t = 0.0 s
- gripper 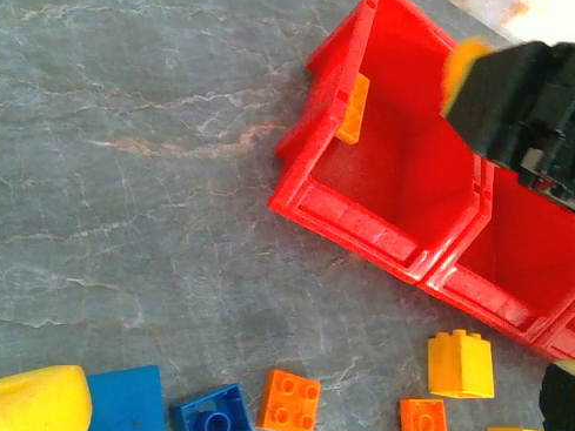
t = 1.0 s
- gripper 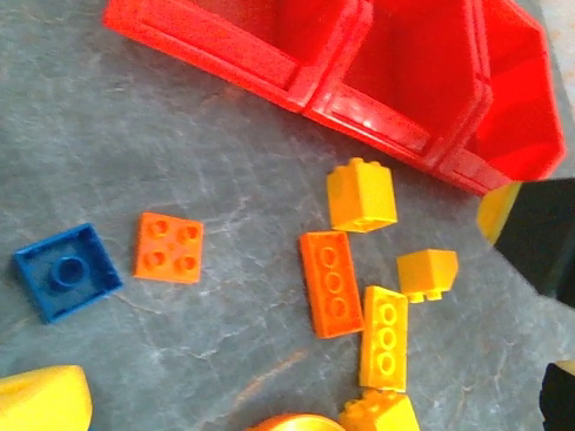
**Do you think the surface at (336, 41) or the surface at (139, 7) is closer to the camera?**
the surface at (139, 7)

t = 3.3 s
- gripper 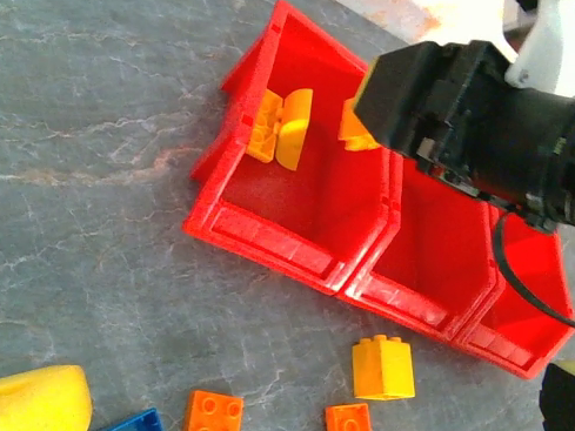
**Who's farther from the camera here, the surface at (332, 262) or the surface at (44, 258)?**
the surface at (332, 262)

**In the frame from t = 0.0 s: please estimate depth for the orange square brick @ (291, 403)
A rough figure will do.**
260 millimetres

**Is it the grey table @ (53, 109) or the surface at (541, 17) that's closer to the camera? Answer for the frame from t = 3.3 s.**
the surface at (541, 17)

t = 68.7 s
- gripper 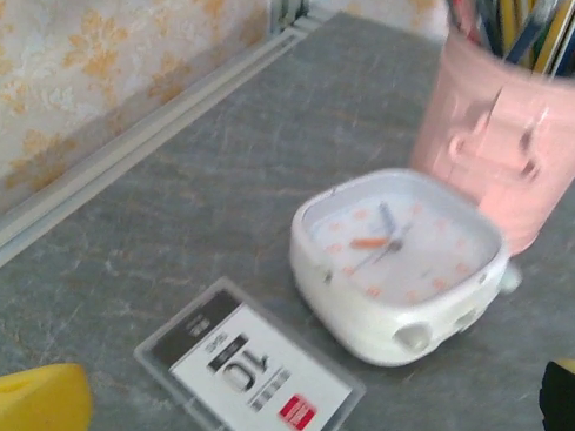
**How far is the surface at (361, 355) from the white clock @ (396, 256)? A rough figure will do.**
48 millimetres

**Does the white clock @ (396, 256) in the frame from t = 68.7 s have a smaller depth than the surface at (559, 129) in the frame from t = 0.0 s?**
no

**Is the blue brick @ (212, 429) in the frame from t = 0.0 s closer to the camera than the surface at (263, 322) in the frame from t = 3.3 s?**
yes

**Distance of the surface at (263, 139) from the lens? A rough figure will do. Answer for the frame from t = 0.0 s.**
323 millimetres

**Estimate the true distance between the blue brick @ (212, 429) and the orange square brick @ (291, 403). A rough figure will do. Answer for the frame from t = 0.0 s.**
50 millimetres

